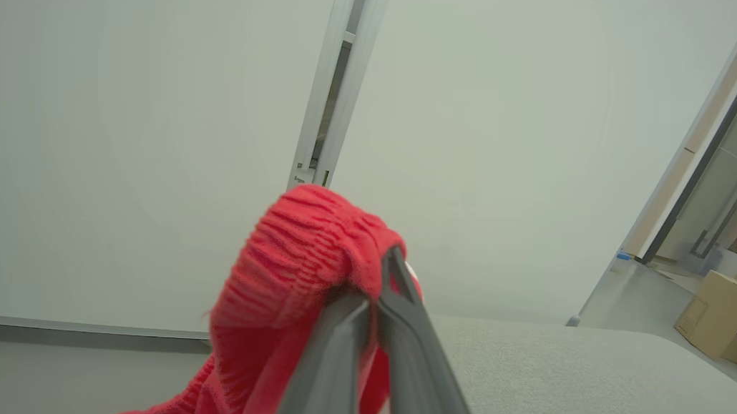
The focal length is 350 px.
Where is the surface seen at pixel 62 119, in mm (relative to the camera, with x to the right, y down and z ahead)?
(-511, -147, 580)

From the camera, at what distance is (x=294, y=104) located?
0.676 metres

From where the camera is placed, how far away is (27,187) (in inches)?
23.36

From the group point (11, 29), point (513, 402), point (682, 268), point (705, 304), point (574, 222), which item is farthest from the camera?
point (682, 268)

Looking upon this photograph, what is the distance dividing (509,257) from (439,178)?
0.317 m

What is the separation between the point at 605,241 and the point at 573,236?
0.127 metres

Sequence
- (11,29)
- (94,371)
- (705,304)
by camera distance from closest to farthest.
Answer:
(11,29) < (94,371) < (705,304)

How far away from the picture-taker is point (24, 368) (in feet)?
2.111

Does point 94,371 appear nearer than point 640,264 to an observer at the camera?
Yes

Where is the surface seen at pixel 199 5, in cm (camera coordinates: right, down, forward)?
(-26.6, -31.8, 57.9)

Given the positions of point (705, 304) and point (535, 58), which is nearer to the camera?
point (535, 58)

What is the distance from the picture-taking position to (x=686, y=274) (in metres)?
3.150

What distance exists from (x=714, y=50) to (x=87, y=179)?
1436mm

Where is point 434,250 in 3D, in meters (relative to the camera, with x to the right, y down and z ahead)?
(0.162, 0.106, 0.862)

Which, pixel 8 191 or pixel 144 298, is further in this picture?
pixel 144 298

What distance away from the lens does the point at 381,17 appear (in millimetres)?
660

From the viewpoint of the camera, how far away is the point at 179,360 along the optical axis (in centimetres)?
79.1

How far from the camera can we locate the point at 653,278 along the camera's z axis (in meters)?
2.915

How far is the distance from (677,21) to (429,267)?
806mm

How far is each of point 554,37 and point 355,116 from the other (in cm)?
44.6

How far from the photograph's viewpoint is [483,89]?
759mm

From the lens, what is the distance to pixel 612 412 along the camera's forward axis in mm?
463

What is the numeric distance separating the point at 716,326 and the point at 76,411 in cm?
252.4
